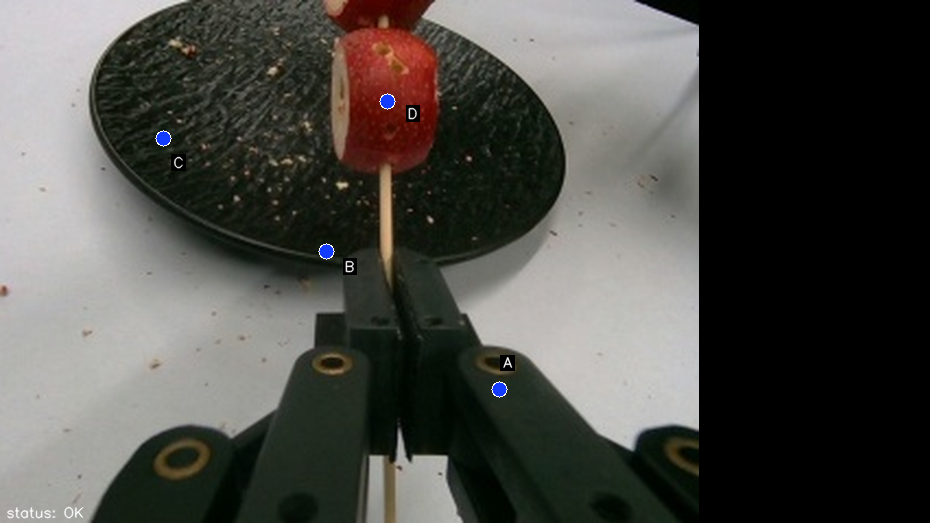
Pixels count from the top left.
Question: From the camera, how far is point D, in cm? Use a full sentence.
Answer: From the viewpoint of this photo, point D is 9.4 cm away.

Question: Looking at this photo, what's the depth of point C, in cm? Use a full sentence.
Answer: Looking through the camera, point C is about 18.2 cm away.

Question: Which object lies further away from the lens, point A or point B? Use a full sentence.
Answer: Of point A and point B, the one with the larger depth is point B.

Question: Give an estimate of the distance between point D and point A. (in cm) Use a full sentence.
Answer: Measured in 3D, the distance from point D to point A is 5.9 cm.

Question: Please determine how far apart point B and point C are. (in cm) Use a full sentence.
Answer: The real-world distance between point B and point C is approximately 8.4 cm.

